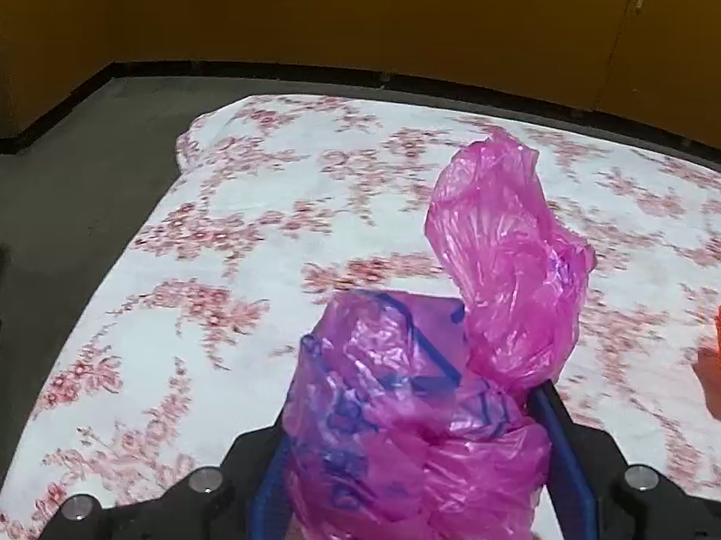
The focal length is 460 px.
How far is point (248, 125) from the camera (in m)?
0.294
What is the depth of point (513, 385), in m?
0.107
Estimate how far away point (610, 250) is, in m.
0.248
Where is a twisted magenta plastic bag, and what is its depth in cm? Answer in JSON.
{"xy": [417, 457], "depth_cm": 8.6}
